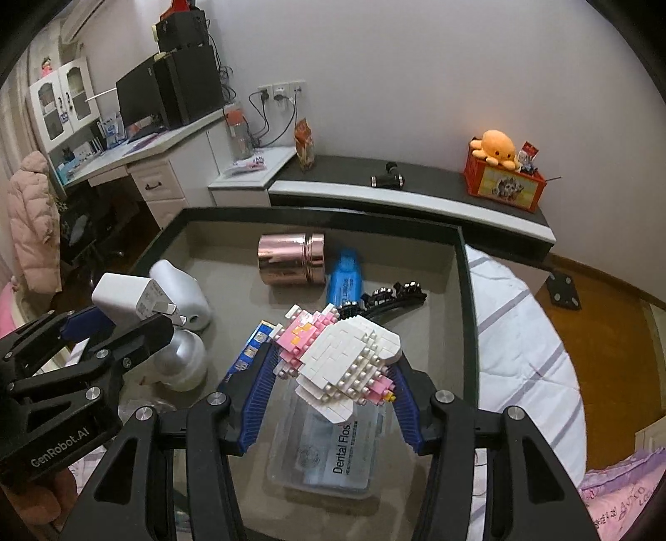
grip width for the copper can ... 5 centimetres.
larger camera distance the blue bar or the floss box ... The blue bar.
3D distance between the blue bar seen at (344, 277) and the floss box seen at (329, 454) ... 14 centimetres.
